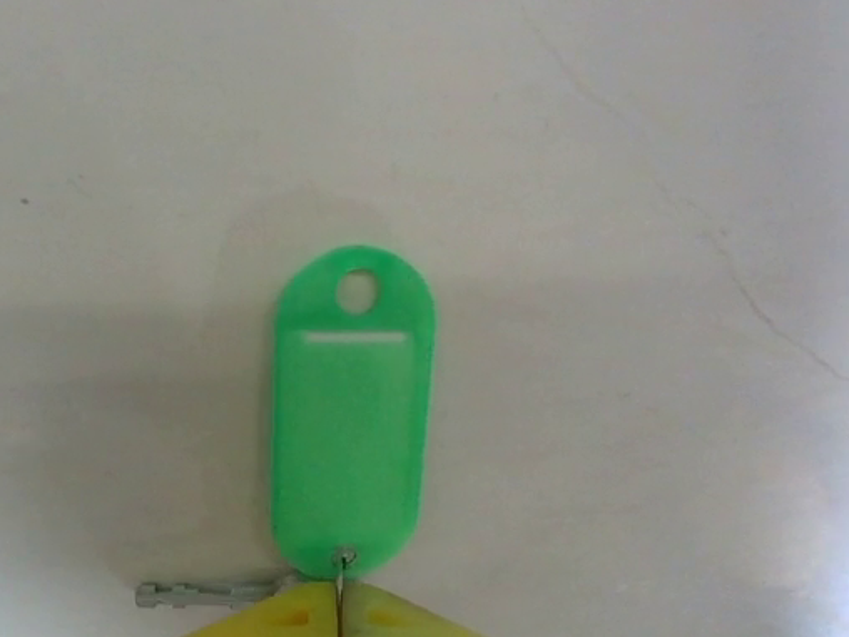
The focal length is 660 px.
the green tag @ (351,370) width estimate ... 22 mm.
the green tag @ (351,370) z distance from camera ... 90 mm.
